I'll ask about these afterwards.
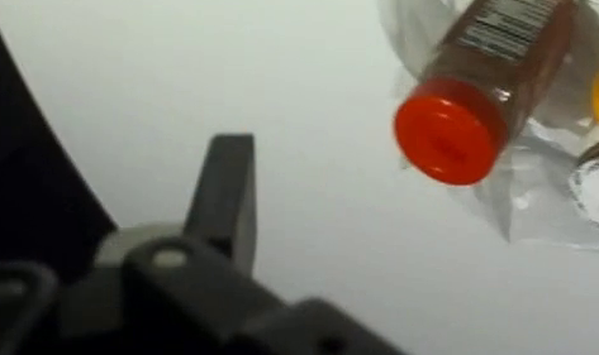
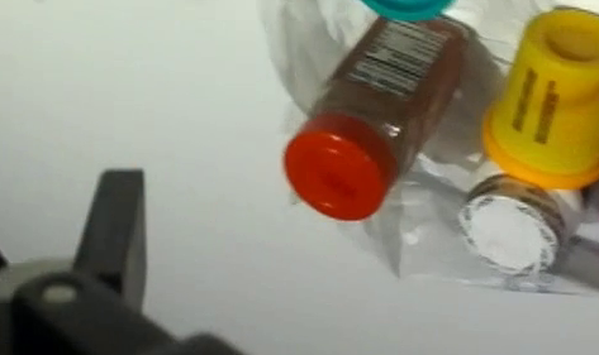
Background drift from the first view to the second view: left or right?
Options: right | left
left
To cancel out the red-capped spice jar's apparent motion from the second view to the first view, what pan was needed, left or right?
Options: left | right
right
